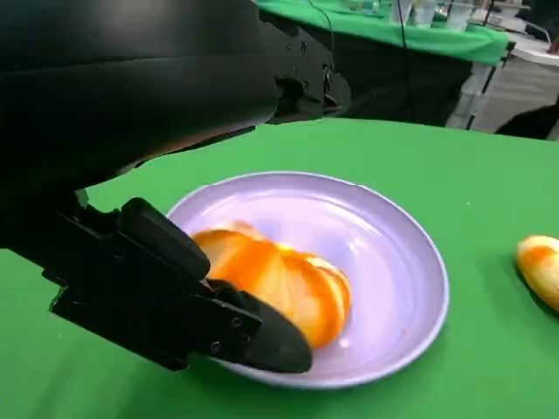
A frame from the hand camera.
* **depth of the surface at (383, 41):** 0.87 metres
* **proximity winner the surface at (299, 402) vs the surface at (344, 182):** the surface at (299, 402)
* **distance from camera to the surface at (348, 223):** 0.30 metres
